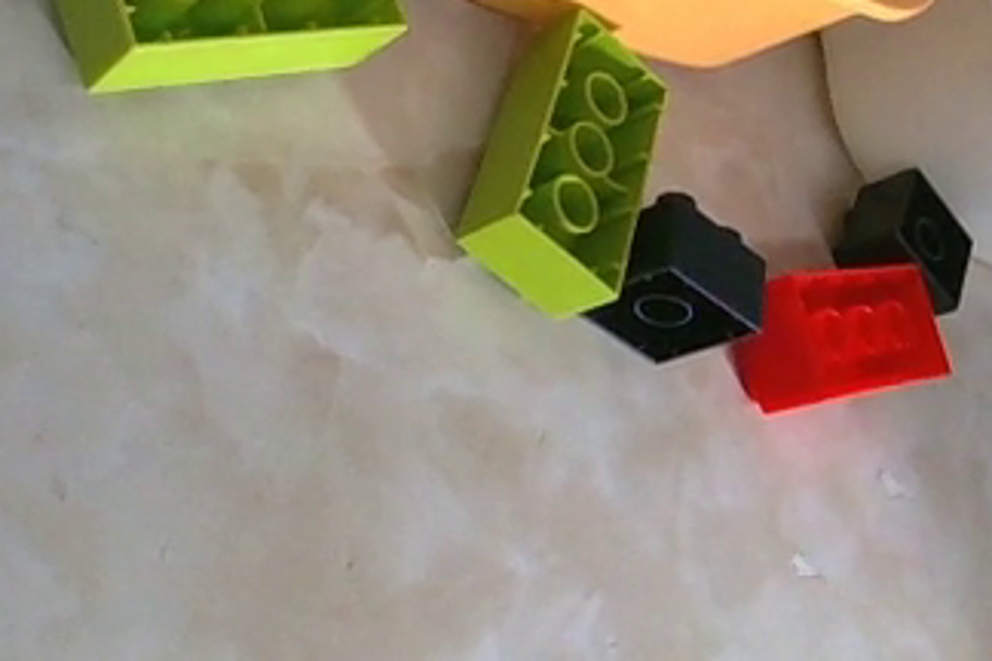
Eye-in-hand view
To reach the horizontal middle of the picture, the red lego seen at <846, 335> must slide left.
The vertical direction in the picture that takes the red lego seen at <846, 335> to the white container seen at <935, 78> is up.
The correct sideways move for the gripper to line up with the white container seen at <935, 78> is to the right.
